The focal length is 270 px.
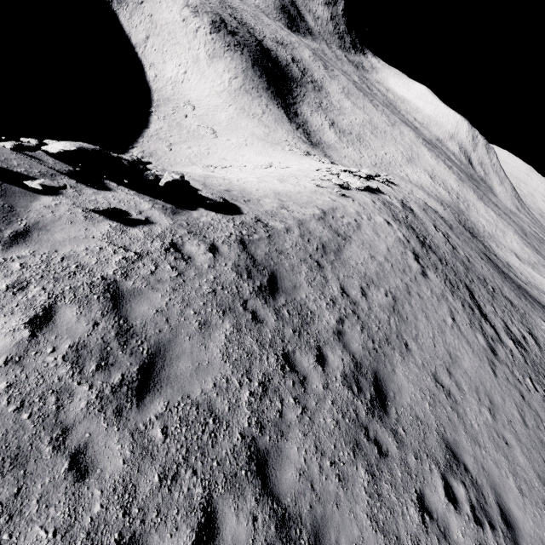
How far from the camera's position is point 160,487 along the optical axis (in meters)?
3.90

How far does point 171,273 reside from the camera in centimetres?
638

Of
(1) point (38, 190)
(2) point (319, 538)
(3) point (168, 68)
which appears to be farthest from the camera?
(3) point (168, 68)

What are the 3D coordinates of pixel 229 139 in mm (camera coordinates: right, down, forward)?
(-8256, -25584, 52312)

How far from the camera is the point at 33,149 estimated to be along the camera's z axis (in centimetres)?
739

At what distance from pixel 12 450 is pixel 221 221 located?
7.39 meters

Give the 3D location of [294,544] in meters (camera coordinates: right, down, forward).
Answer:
(0.34, 4.25, 4.25)

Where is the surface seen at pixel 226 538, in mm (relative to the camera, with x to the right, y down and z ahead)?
(-653, 3813, 3904)

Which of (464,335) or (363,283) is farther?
(464,335)

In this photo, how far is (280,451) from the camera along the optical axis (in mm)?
5039

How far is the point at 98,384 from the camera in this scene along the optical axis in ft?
14.1

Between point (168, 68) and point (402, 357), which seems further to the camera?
point (168, 68)

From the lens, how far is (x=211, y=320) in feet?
20.1

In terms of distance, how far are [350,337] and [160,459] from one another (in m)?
5.77

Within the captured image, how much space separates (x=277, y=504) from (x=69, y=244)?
653 centimetres

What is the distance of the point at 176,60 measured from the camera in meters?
59.4

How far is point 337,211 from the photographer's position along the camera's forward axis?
1511cm

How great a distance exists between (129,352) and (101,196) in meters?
5.31

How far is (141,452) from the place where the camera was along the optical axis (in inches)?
159

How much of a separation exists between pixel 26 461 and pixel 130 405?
1.26 meters

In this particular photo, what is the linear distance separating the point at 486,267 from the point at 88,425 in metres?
28.4

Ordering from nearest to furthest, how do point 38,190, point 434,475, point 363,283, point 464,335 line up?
point 434,475 < point 38,190 < point 363,283 < point 464,335

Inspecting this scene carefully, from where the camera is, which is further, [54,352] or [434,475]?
[434,475]
